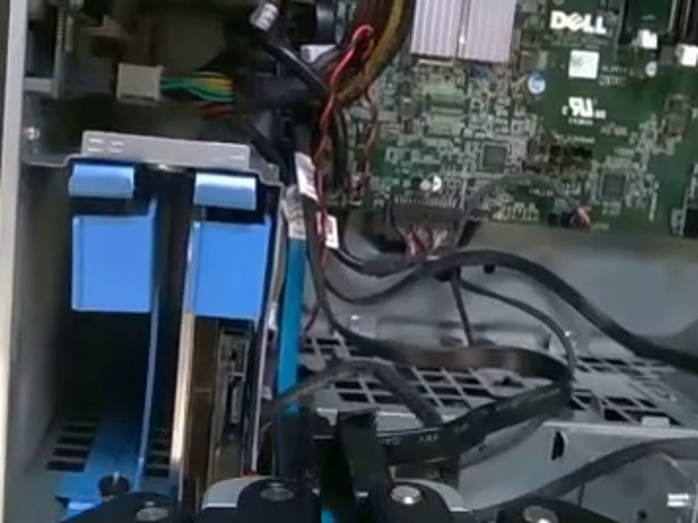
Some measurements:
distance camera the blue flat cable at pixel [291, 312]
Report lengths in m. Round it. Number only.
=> 0.28
